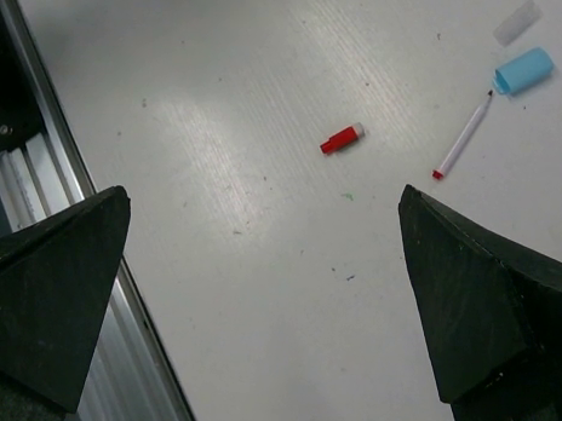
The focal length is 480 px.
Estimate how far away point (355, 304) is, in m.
0.401
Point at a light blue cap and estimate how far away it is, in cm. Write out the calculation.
Pixel: (526, 70)
Endpoints: (515, 59), (529, 86)
Apparent span = √((529 − 515)² + (86 − 59)²) = 30 px
Real span ≈ 2.5 cm
Distance from the camera = focal length × real span ÷ apparent span = 480 × 2.5 ÷ 30 = 40.0 cm
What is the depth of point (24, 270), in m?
0.091
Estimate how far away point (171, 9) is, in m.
0.499
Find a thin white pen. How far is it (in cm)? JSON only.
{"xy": [456, 151], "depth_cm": 40.1}
